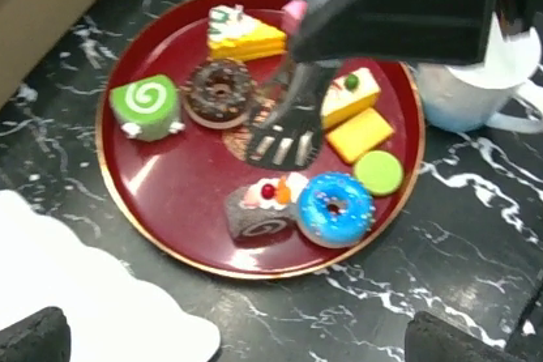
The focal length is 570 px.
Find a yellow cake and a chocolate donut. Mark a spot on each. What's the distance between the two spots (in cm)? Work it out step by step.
Yellow cake: pixel (244, 41), depth ≈ 53.8 cm
Chocolate donut: pixel (218, 90), depth ≈ 53.0 cm
Gap in the image plane ≈ 5.5 cm
Depth gap = 53.8 - 53.0 = 0.8 cm
Total distance = √(gap in the image plane² + depth gap²) = √(5.5² + 0.8²) = 5.6 cm
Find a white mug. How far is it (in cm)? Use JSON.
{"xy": [467, 93], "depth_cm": 48.1}
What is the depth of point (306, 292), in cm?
50.6
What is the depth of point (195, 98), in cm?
52.2
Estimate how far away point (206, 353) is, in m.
0.467
